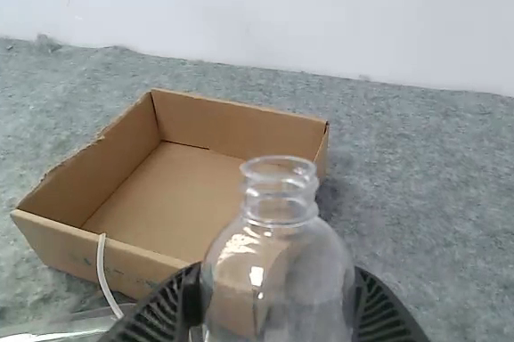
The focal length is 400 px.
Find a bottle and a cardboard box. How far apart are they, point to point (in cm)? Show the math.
Bottle: at (279, 270), depth ≈ 10.7 cm
Cardboard box: at (156, 183), depth ≈ 32.3 cm
Difference across the image ≈ 9.8 cm
Depth difference = 32.3 - 10.7 = 21.6 cm
Total distance = √(difference across the image² + depth difference²) = √(9.8² + 21.6²) = 23.7 cm
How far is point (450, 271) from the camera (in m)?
0.261
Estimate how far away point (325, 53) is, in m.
0.435
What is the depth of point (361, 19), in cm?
40.2
